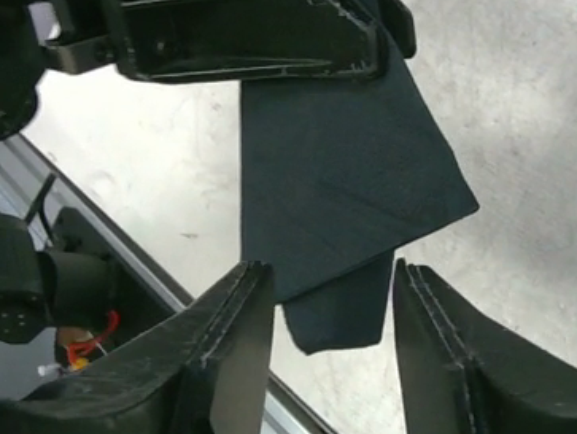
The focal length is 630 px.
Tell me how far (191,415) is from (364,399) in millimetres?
333

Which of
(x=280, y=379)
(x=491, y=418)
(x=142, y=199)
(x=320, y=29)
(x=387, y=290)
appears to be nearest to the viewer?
(x=491, y=418)

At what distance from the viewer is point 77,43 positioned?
19.0 centimetres

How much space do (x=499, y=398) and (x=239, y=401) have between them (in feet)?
0.18

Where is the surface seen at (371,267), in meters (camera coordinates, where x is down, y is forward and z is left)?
(0.016, 0.194, -0.026)

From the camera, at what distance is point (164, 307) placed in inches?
20.04

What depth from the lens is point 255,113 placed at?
194 mm

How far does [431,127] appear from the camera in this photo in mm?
158

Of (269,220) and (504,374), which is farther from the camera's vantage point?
(269,220)

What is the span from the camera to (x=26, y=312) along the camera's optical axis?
468 mm

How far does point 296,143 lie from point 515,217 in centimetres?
20.6

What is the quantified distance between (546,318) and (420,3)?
214mm

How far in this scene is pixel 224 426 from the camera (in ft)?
0.32

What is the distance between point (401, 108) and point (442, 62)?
9.69 inches

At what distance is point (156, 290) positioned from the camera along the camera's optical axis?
20.58 inches

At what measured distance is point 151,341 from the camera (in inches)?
3.73

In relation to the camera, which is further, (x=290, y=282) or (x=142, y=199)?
(x=142, y=199)

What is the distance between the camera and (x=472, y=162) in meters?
0.36

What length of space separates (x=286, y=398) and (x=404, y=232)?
29.1cm

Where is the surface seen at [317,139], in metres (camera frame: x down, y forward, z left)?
(-0.022, 0.178, -0.008)

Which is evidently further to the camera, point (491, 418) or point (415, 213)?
point (415, 213)

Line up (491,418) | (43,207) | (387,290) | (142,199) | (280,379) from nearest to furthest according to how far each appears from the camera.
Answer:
1. (491,418)
2. (387,290)
3. (280,379)
4. (142,199)
5. (43,207)

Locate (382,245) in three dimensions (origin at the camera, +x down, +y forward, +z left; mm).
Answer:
(8, 175, -26)
